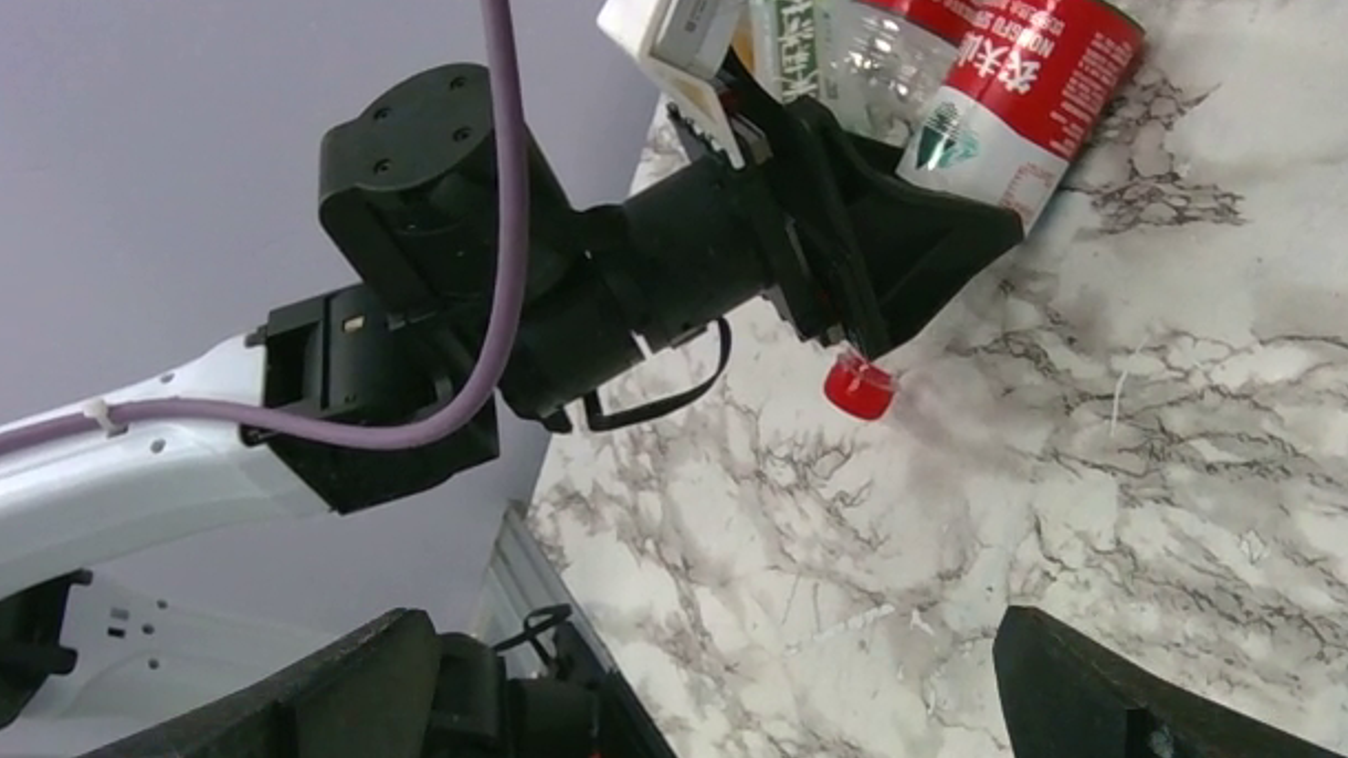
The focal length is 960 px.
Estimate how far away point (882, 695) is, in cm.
45.4
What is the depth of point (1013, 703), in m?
0.140
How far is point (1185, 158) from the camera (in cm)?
36.1
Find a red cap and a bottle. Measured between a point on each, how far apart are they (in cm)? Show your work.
Red cap: at (860, 387), depth ≈ 44.3 cm
Bottle: at (1048, 49), depth ≈ 36.6 cm
Offset across the image ≈ 13.7 cm
Depth offset = 44.3 − 36.6 = 7.7 cm
Distance = √(offset across the image² + depth offset²) = √(13.7² + 7.7²) = 15.7 cm
